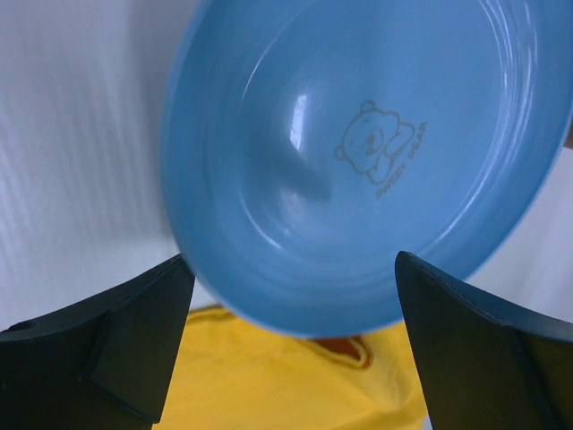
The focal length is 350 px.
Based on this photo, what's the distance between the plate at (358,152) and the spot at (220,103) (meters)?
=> 0.068 m
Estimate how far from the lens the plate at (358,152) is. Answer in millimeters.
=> 164 mm
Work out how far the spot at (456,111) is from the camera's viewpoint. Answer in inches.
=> 6.8 in
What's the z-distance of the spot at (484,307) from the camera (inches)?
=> 3.3 in
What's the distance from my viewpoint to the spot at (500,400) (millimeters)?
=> 72 mm
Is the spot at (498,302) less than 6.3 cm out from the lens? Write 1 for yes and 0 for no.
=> 0
